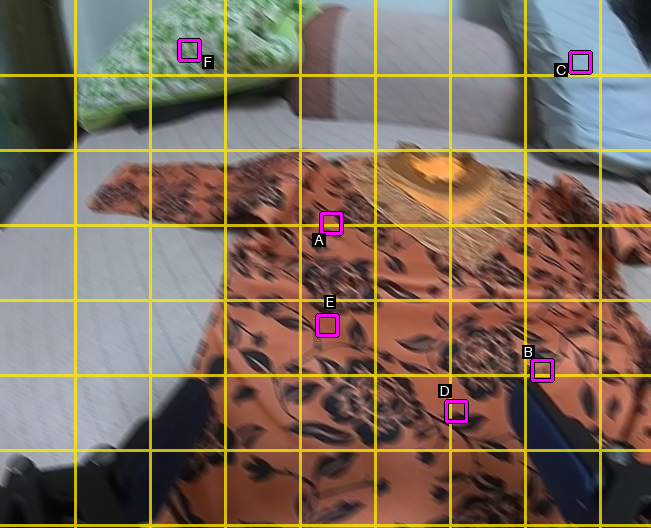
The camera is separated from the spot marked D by 236 mm.
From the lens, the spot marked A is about 401 mm away.
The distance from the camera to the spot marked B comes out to 251 mm.
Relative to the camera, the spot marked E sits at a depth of 296 mm.
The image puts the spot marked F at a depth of 521 mm.
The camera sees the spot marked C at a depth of 432 mm.
